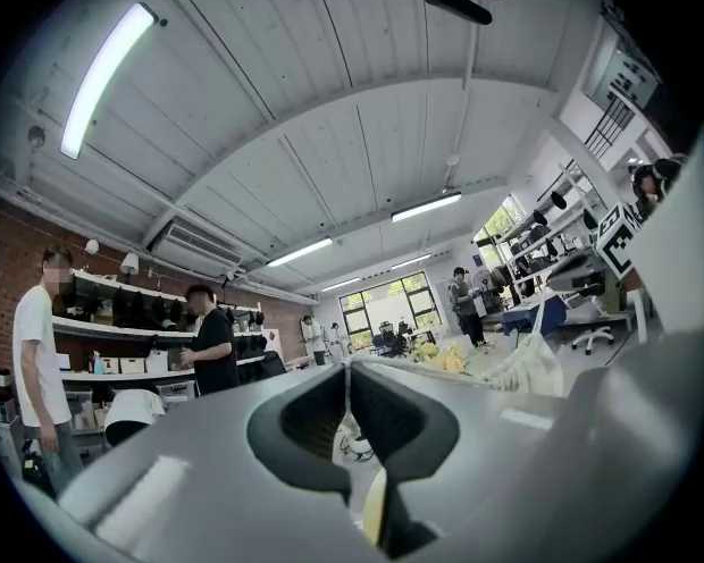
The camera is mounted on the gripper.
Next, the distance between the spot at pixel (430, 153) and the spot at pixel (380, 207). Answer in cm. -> 114.1
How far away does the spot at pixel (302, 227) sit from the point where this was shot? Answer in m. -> 2.722
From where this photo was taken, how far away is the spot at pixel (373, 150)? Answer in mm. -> 1687
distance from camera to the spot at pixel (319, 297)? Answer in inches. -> 206.8
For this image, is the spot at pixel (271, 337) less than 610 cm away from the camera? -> yes
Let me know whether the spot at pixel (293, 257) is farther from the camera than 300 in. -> no
